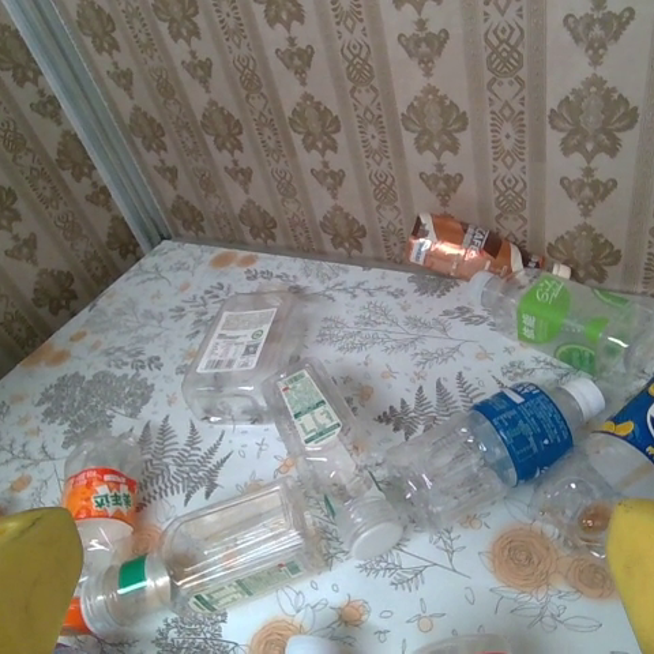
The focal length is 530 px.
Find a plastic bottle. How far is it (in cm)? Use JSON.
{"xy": [319, 429], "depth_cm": 39.5}
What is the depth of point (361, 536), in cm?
34.5
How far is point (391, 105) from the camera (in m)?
0.52
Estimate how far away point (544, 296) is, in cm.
44.3
